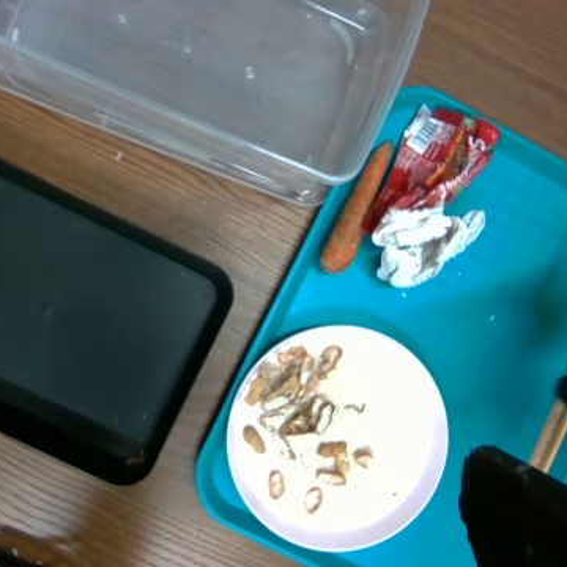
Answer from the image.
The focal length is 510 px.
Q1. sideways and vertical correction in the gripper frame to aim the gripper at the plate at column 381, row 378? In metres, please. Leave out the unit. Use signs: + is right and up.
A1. 0.137, -0.191

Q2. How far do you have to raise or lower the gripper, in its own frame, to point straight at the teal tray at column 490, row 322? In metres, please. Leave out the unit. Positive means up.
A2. -0.158

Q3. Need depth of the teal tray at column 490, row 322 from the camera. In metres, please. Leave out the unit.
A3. 0.454

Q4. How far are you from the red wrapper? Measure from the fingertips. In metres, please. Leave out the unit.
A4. 0.427

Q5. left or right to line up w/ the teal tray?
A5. right

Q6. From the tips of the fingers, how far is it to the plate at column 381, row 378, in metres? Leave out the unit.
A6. 0.369

